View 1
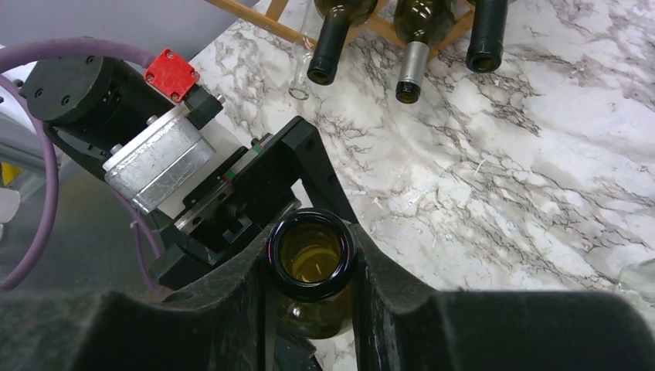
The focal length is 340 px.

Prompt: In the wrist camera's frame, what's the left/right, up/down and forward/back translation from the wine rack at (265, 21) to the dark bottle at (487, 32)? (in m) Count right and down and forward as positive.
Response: 0.231, 0.106, -0.193

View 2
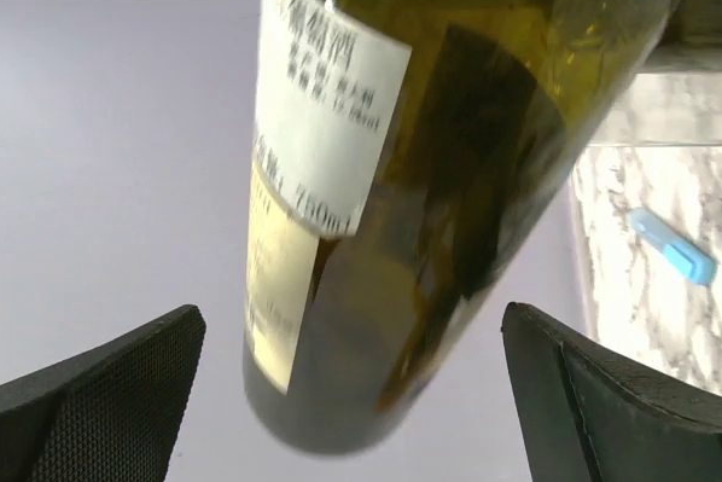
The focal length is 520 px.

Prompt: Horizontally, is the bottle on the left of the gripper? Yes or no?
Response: no

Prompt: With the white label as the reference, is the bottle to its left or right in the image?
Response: right

